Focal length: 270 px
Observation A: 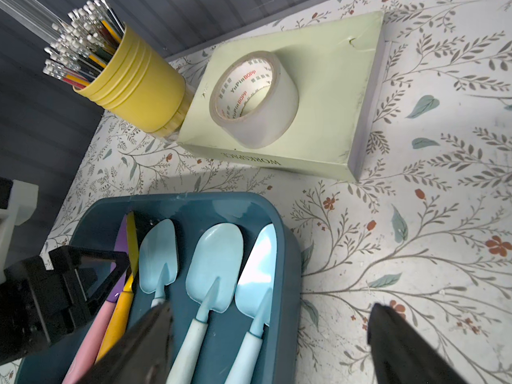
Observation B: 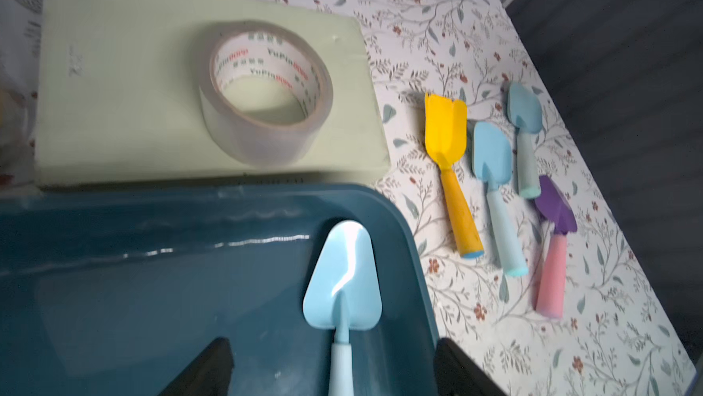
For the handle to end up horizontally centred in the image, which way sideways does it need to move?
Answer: Left.
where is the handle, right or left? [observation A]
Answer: Left.
